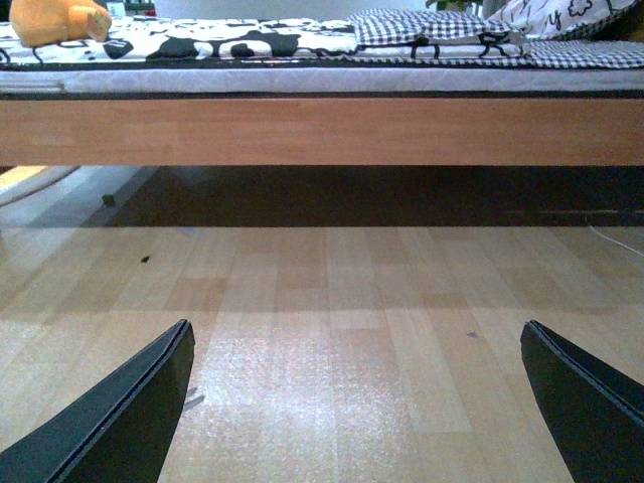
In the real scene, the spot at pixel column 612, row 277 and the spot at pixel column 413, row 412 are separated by 0.709 metres, point to point.
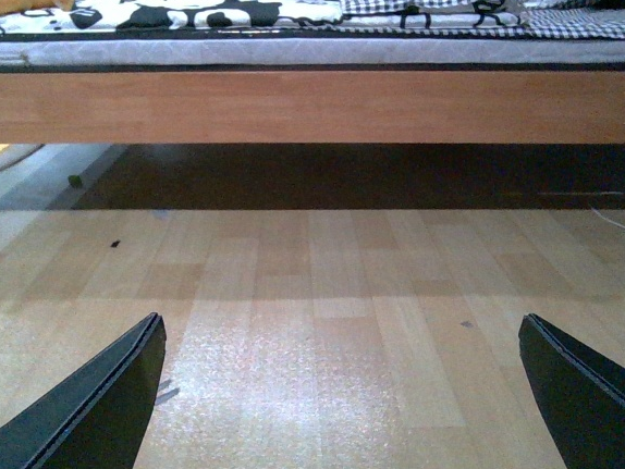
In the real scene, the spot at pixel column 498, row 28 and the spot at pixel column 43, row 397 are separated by 1.091 metres, point to point.
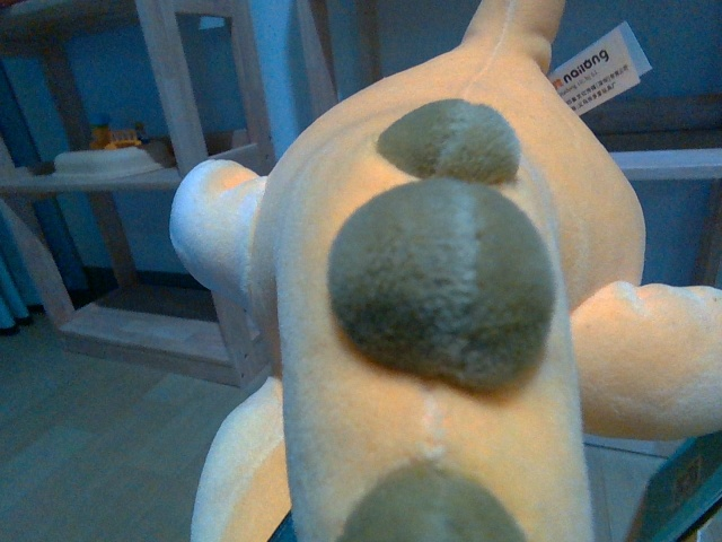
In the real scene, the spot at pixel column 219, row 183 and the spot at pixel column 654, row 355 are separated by 0.133 metres, point to point.
